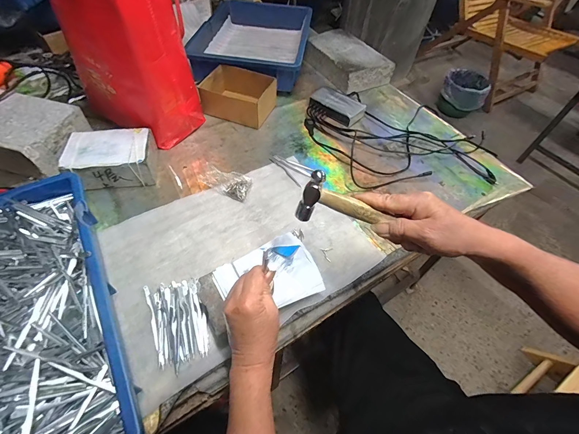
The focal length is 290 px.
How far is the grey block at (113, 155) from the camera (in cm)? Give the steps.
Edges: (58, 163), (157, 155)
True span ≈ 19.7 cm
Span in pixels = sqrt((157 - 58)^2 + (163 - 155)^2) = 99 px
Distance from the camera = focal length * true span / span in pixels = 290 * 19.7 / 99 = 57.7 cm
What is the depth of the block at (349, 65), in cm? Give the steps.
Edges: (310, 34), (385, 84)
True span ≈ 26.4 cm
Span in pixels = sqrt((385 - 310)^2 + (84 - 34)^2) = 90 px
Distance from the camera = focal length * true span / span in pixels = 290 * 26.4 / 90 = 85.1 cm
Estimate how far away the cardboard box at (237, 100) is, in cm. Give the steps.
Edges: (198, 85), (274, 107)
True span ≈ 19.5 cm
Span in pixels = sqrt((274 - 198)^2 + (107 - 85)^2) = 79 px
Distance from the camera = focal length * true span / span in pixels = 290 * 19.5 / 79 = 71.6 cm
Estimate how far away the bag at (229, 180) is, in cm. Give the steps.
Edges: (200, 173), (247, 194)
True span ≈ 10.2 cm
Span in pixels = sqrt((247 - 200)^2 + (194 - 173)^2) = 51 px
Distance from the camera = focal length * true span / span in pixels = 290 * 10.2 / 51 = 58.0 cm
